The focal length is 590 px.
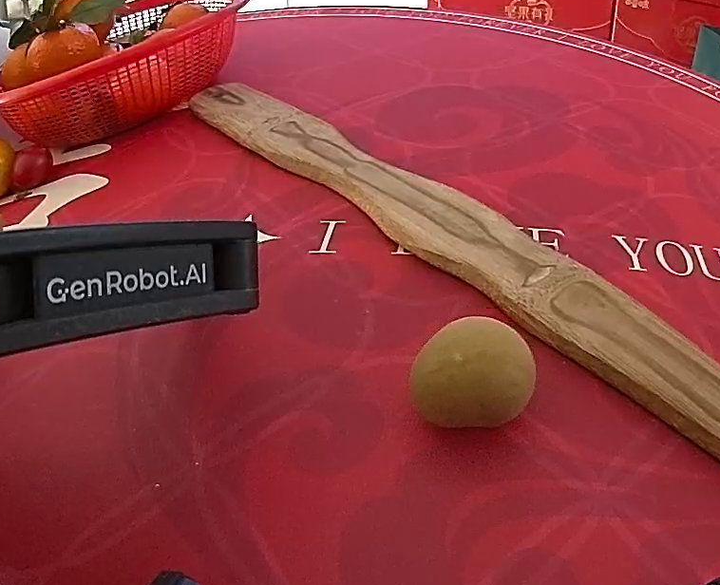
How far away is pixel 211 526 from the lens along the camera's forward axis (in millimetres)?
120

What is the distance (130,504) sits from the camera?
0.415 feet

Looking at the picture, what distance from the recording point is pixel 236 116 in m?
0.261

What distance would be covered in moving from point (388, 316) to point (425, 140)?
106 millimetres

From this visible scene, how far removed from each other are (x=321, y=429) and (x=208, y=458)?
2.9 centimetres

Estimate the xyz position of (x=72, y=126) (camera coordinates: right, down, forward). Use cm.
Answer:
(-14.8, -9.0, 26.8)

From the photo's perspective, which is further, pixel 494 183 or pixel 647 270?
pixel 494 183

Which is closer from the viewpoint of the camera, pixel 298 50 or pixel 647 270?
pixel 647 270

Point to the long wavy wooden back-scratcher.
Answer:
(630,341)

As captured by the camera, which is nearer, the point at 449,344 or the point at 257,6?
the point at 449,344

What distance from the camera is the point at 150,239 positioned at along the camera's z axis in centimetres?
10.6

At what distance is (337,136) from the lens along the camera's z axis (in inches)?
9.17

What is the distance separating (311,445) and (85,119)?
0.736ft

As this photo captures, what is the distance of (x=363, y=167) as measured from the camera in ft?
0.688

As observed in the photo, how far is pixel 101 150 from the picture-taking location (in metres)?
0.282

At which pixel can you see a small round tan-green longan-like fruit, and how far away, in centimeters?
[469, 373], 11.9 centimeters

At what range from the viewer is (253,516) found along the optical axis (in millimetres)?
121

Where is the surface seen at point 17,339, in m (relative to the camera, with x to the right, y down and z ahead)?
(-0.052, 0.004, 0.079)

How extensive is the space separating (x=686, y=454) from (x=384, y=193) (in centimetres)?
12.5
